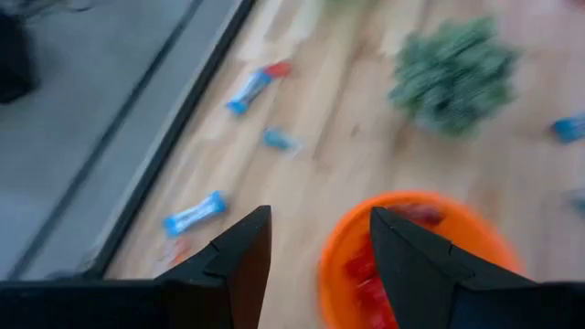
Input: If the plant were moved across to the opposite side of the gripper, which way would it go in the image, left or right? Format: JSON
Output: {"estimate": "left"}
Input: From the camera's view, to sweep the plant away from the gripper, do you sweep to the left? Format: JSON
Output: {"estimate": "no"}
